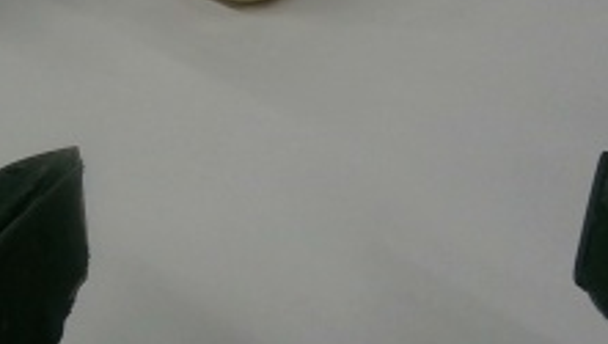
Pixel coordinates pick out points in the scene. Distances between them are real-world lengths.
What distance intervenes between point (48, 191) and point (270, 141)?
15.5 centimetres

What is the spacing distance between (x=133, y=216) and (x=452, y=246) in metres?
0.11

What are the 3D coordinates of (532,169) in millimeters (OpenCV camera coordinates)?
(84, -1, 225)

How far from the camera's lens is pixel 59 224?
81mm

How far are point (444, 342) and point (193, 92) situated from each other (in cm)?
14.3

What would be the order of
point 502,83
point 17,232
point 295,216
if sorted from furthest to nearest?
point 502,83, point 295,216, point 17,232

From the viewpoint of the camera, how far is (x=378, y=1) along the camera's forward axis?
30.9 cm

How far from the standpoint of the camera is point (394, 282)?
0.19m

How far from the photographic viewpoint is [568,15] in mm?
305

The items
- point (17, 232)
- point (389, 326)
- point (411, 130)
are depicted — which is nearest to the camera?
point (17, 232)

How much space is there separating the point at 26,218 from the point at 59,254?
0.035ft

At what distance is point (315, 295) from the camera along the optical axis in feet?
0.60

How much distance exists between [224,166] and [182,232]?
3.3 cm

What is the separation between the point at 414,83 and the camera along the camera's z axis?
0.26m

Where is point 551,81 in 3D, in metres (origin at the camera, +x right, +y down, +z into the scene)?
(0.107, -0.040, 0.264)

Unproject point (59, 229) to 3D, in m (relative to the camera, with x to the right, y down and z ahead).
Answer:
(-0.034, 0.008, 0.081)

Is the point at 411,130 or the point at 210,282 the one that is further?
the point at 411,130

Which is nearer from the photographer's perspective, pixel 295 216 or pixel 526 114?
pixel 295 216

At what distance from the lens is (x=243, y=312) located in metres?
0.18

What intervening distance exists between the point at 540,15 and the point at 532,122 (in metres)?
0.09

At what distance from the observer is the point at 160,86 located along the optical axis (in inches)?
9.97

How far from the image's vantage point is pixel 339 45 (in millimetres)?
280

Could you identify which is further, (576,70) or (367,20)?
(367,20)
